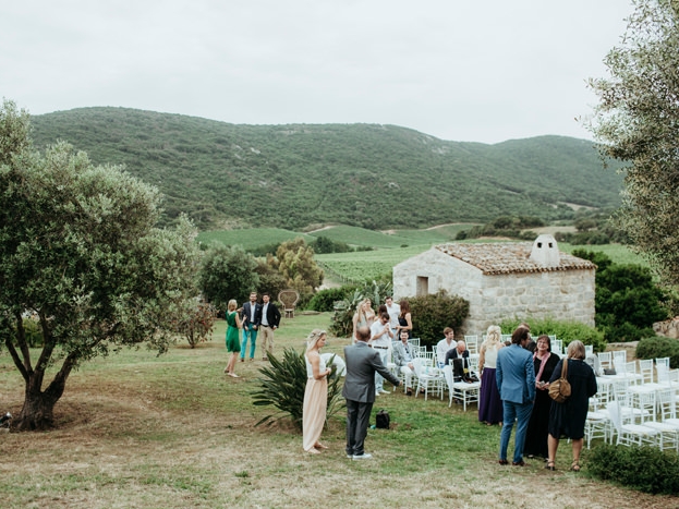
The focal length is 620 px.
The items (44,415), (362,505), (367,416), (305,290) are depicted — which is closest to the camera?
(362,505)

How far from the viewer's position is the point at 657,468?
25.5 ft

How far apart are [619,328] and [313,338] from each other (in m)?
19.1

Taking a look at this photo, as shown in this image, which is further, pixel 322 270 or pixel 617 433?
pixel 322 270

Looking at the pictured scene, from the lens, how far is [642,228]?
32.4 ft

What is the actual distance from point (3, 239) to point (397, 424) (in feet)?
23.1

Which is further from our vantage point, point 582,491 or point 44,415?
point 44,415

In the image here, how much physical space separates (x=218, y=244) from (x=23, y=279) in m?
29.8

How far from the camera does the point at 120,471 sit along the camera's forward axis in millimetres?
7790

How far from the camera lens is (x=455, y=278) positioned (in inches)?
809

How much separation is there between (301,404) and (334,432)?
2.36ft

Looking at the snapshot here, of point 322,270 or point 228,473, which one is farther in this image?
point 322,270

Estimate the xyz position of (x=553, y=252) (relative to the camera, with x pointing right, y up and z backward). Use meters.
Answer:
(7.20, 0.07, -21.09)

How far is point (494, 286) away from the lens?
19.7 m

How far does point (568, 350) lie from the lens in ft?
27.8

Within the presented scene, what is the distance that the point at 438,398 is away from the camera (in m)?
13.8

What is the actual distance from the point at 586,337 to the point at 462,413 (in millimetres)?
7456

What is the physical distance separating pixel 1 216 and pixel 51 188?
33.7 inches

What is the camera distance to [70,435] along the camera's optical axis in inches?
387

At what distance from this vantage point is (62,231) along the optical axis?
30.6 feet

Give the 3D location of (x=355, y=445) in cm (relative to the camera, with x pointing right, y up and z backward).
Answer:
(23, -265, -864)

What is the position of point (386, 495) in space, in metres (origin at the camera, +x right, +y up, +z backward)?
(0.54, -2.77, -7.16)

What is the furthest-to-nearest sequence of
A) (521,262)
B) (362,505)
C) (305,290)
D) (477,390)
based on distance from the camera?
(305,290) → (521,262) → (477,390) → (362,505)
